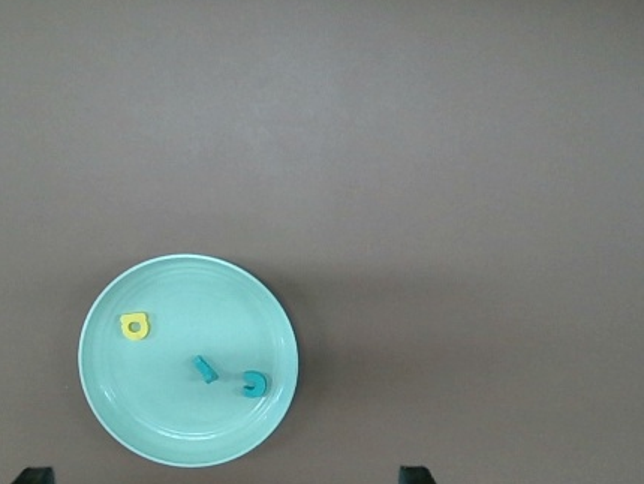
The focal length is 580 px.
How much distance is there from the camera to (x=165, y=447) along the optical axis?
0.522 meters

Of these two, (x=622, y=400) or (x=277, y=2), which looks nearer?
(x=277, y=2)

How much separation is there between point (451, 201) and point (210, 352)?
25.9 centimetres

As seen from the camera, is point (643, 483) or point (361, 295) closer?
point (361, 295)

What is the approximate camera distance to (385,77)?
52.1 cm

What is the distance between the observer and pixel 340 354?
54.4 centimetres

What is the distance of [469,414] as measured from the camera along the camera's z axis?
1.837ft

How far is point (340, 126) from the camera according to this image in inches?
20.59

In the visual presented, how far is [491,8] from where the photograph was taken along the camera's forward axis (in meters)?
0.523

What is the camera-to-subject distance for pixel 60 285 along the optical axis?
51.7cm

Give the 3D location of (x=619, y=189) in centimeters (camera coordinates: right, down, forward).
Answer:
(26.5, -4.7, 54.8)

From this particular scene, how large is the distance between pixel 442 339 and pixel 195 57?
34.0 centimetres

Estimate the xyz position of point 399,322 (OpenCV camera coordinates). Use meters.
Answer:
(0.070, 0.075, 0.545)

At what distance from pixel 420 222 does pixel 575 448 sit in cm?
26.7

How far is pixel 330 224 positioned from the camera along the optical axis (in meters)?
0.531

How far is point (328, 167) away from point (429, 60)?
0.127 meters

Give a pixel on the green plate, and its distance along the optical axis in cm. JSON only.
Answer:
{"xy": [143, 411], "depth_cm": 52.6}
